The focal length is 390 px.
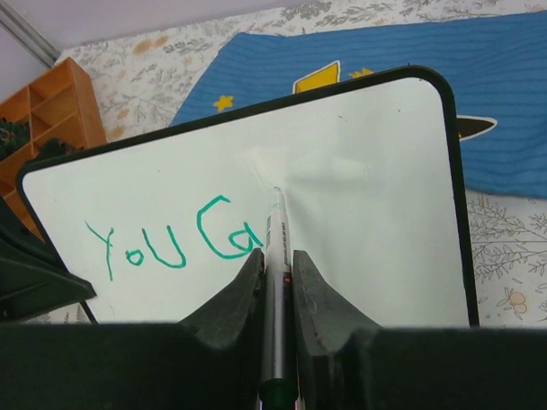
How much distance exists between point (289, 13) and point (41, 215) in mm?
460

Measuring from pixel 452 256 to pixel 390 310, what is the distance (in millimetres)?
53

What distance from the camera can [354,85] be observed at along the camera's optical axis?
0.20 metres

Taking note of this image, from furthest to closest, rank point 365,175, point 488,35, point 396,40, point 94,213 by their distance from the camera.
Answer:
point 396,40
point 488,35
point 94,213
point 365,175

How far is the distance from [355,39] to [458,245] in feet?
1.17

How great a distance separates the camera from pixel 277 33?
0.57 metres

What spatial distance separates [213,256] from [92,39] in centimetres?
71.4

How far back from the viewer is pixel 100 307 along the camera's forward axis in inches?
12.65

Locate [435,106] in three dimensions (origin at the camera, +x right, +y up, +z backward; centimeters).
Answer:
(7.8, 4.7, -18.6)

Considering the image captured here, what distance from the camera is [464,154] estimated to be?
1.133 ft

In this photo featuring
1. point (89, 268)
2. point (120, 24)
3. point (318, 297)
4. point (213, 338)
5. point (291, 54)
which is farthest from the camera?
point (120, 24)

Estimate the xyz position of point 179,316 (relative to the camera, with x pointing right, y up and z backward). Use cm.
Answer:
(-7.1, -8.5, -29.7)

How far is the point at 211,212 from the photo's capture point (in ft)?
0.82

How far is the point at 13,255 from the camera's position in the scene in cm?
30.5

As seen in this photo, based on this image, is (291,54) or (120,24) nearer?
(291,54)

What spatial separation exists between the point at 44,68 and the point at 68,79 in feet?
0.73

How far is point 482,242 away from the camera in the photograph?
1.053 feet

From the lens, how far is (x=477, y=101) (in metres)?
0.36

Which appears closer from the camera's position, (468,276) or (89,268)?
(468,276)

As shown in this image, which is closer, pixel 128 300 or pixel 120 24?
pixel 128 300

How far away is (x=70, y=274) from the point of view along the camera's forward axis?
1.031ft

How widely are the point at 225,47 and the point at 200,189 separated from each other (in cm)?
37.5

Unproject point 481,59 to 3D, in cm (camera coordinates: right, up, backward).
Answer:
(21.4, 14.9, -39.2)
